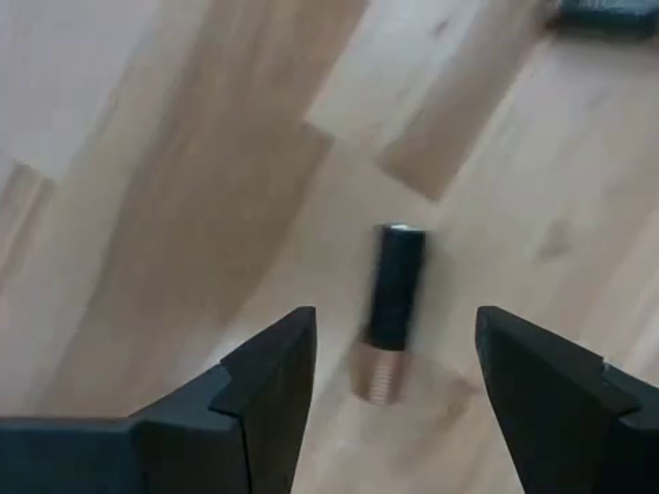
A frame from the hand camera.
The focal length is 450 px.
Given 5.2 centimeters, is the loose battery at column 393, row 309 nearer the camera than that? No.
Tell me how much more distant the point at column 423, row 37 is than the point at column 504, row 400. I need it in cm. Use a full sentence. Behind the point at column 504, row 400, at a greater camera distance, sits the point at column 423, row 37, by 3.1 centimeters.
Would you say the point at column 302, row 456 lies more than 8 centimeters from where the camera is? Yes.
